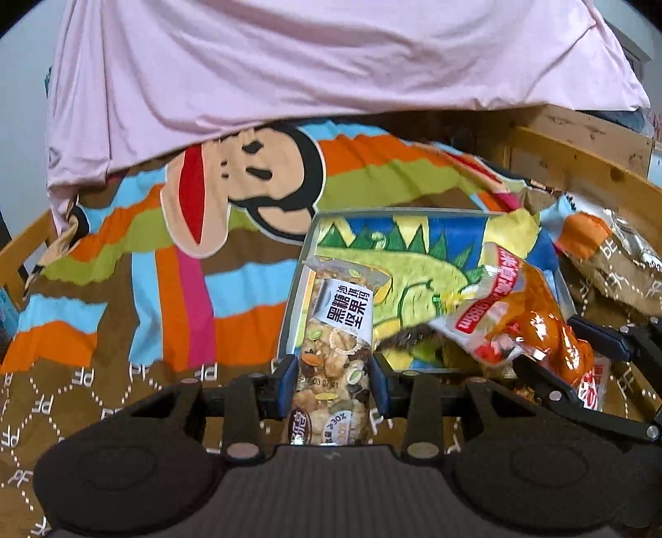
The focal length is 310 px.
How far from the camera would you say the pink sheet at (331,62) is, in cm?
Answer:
48.6 centimeters
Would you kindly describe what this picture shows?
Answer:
A black two-jawed gripper is held in front of a tray with two snack packages on it, set on a colourful cartoon-patterned cloth beneath a draped plain sheet.
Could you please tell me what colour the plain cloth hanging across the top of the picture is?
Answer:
The cloth is pale pink.
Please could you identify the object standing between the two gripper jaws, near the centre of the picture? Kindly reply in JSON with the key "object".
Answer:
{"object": "clear plastic bag of mixed nuts with a white label"}
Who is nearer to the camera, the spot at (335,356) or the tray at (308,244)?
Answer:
the spot at (335,356)
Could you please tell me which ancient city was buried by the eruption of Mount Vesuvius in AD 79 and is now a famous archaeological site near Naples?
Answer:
That city was Pompeii, though nearby Herculaneum was buried as well.
